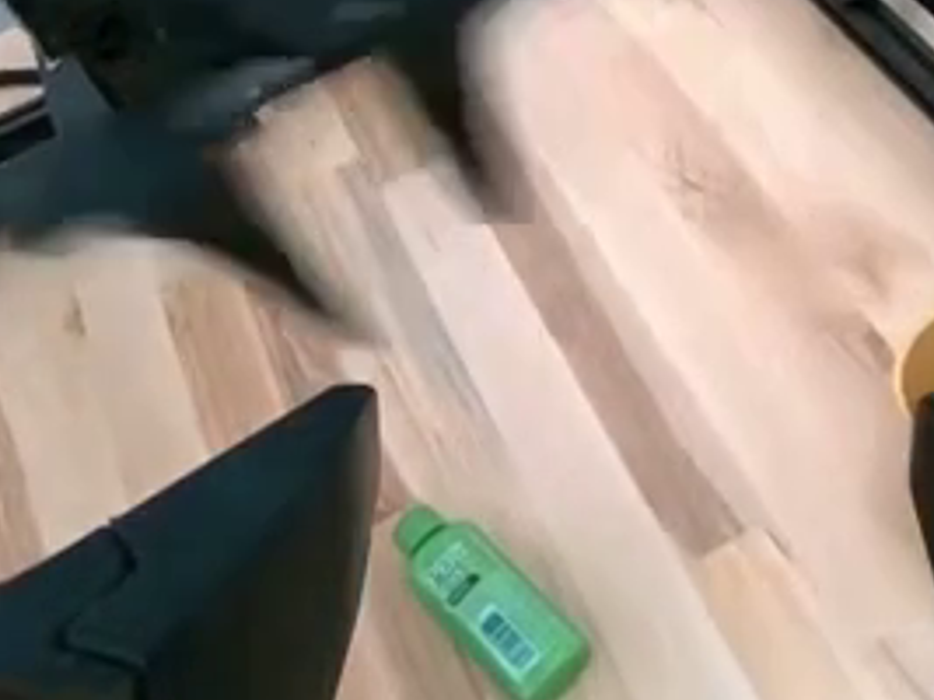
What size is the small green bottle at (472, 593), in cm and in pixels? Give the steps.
Real size ≈ 10.2 cm
Opposite edges: (399, 520), (565, 686)
Size in the image = √((565 − 399)² + (686 − 520)²) = 235 px
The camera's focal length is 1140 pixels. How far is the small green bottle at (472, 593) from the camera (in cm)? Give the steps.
Depth = focal length × real size ÷ size in the image = 1140 × 10.2 ÷ 235 = 49.5 cm
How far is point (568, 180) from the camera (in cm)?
61.7
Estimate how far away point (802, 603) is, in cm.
46.2
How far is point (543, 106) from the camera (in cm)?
65.2
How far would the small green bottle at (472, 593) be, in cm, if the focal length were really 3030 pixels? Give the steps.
Depth = focal length × real size ÷ size in the image = 3030 × 10.2 ÷ 235 = 131.5 cm
